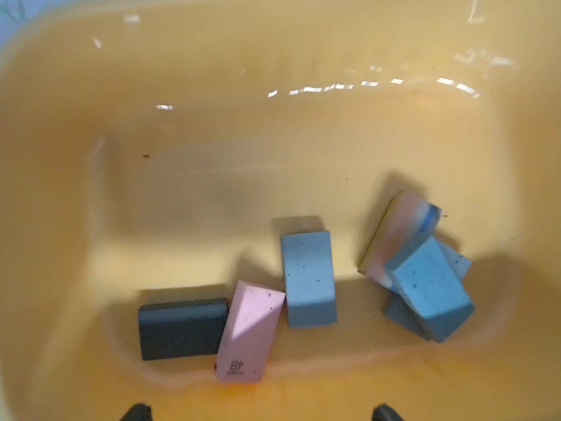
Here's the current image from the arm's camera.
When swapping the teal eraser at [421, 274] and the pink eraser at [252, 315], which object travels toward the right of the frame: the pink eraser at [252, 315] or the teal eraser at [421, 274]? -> the pink eraser
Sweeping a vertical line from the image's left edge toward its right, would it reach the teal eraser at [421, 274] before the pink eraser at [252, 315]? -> no
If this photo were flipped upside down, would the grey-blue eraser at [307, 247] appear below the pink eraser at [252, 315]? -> yes
